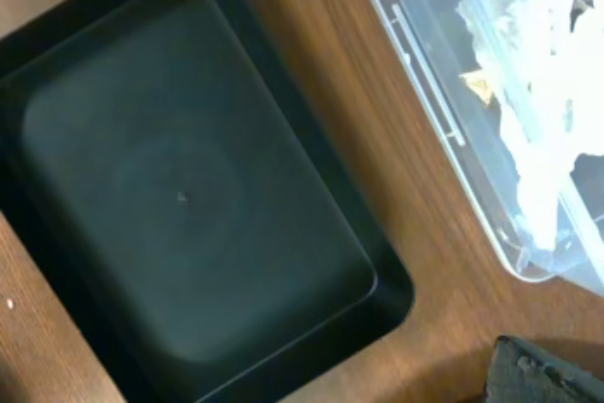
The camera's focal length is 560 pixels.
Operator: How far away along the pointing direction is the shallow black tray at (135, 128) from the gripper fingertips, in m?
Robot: I'd say 0.269 m.
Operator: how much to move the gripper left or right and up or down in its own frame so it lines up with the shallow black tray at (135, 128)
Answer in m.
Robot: Go 0.055 m to the left and 0.063 m down.
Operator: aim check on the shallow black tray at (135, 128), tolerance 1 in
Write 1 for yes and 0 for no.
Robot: 0
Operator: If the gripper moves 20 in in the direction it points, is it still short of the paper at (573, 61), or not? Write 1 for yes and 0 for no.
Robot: 0
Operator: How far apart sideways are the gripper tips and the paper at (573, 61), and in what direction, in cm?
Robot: 21.5 cm to the right, more or less.
